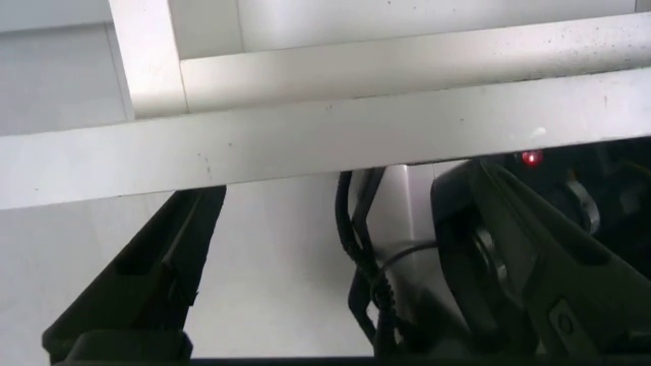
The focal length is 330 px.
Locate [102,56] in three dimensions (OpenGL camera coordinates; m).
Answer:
(-0.385, 0.229, -0.572)

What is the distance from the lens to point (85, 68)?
579 millimetres

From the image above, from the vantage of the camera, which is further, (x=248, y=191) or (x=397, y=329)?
(x=248, y=191)

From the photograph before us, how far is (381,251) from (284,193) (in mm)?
259

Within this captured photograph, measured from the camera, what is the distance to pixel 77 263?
658 mm

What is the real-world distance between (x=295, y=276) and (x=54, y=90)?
56.0cm

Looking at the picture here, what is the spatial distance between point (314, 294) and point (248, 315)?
14.6 cm

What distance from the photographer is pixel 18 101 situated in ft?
1.93

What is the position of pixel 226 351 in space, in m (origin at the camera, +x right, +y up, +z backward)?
(-0.204, -0.348, -0.696)

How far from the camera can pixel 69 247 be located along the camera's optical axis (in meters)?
0.65

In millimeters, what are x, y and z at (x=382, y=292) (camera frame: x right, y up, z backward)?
(75, -131, -412)

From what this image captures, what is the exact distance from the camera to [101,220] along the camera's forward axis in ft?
2.09

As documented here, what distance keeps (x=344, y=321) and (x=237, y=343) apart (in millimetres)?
231

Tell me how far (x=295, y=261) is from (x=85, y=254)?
0.42 m

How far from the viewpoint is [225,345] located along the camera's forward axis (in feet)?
2.28

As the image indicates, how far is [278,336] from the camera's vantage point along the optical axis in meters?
0.69

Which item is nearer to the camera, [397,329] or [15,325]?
[397,329]

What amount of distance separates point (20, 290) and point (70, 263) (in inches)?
4.68

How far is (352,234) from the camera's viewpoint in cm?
43.5

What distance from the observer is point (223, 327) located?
2.256 ft

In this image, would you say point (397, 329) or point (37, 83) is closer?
point (397, 329)
